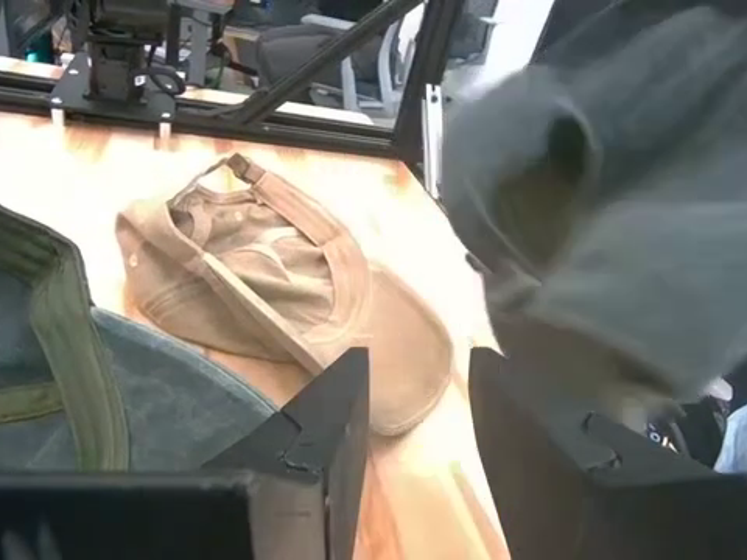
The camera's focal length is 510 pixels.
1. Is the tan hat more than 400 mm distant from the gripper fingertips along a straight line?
no
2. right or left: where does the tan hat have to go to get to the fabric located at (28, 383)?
left
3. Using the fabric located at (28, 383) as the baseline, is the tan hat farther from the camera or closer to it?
farther
